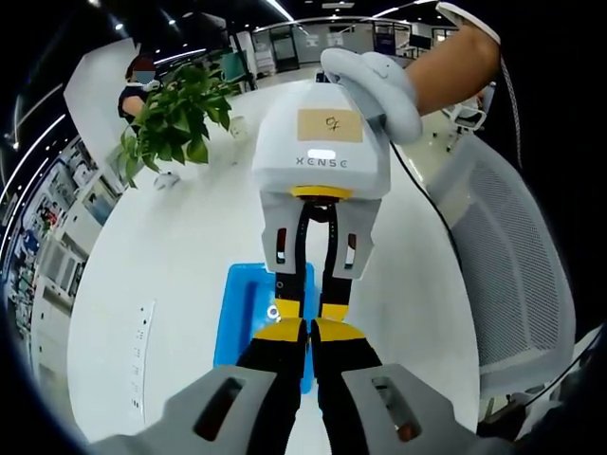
> which one closer to camera, pixel column 250, row 114 or pixel column 474, row 201?
pixel column 474, row 201
> What depth would a depth sensor at the camera report for pixel column 141, row 202?
21.7 inches
> Determine whether pixel column 163, row 294 is positioned farther from the camera than pixel column 286, row 100.
yes
> Pixel column 193, row 265 — depth?
13.7 inches
> Pixel column 207, row 165: less than 9 inches from camera?
no
> How far apart, point to point, are pixel column 207, row 165 and pixel column 286, row 100?
24.5 inches
